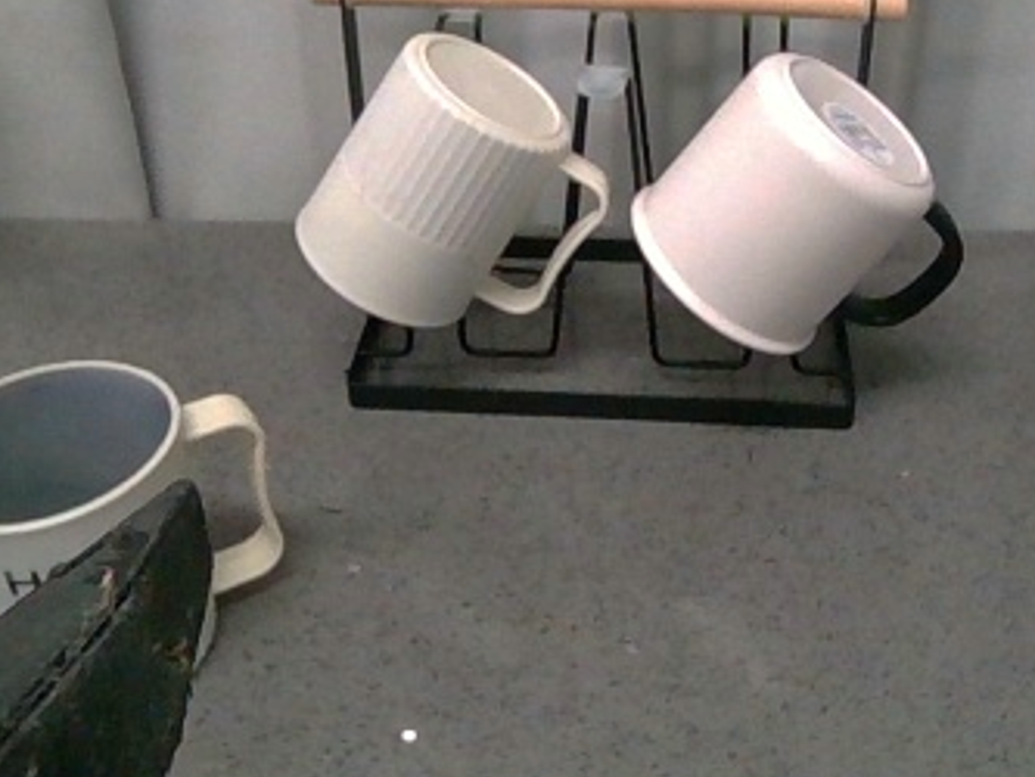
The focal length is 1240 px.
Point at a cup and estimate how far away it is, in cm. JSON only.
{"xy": [455, 144], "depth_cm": 46.8}
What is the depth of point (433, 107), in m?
0.466
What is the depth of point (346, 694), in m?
0.422
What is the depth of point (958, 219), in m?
0.723
